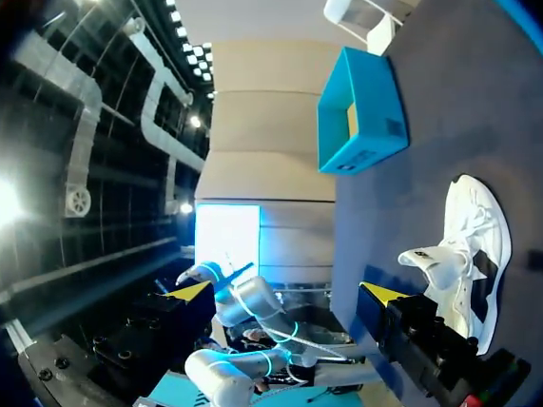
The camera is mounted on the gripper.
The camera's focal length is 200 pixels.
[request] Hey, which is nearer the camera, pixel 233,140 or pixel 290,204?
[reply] Pixel 290,204 is the nearer one.
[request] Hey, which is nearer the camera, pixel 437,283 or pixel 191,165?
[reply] Pixel 437,283 is the nearer one.
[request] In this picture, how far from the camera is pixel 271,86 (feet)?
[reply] Close to 7.3 feet.
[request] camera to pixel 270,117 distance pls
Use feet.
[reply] Looks like 7.6 feet.
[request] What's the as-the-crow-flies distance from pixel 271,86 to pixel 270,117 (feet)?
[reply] approx 1.4 feet
